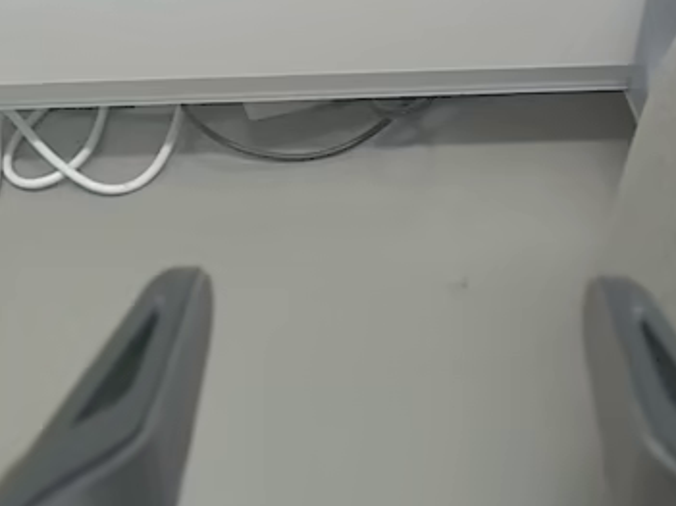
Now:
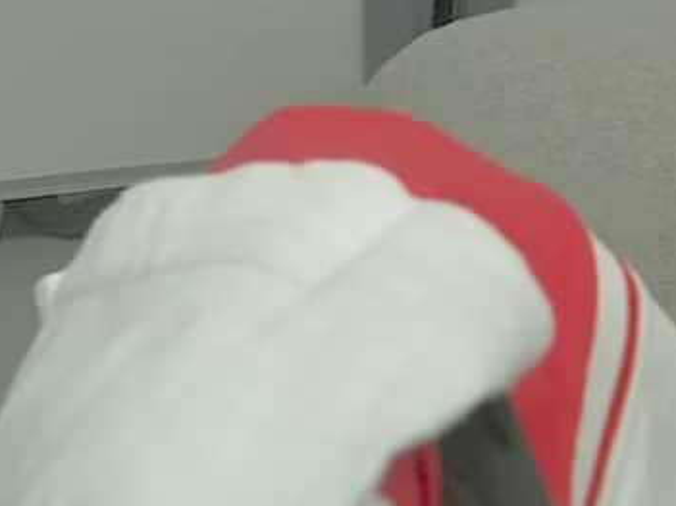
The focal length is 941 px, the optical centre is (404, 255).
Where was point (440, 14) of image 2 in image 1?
out of view
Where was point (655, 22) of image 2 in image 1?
out of view
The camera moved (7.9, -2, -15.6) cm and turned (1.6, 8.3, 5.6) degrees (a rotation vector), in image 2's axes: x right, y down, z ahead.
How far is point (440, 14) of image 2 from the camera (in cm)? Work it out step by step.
In image 1: out of view, so can't triangulate
Depth by eye ≈ 74.1 cm
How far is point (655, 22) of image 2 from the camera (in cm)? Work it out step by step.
In image 1: out of view, so can't triangulate
Depth by eye ≈ 42.9 cm
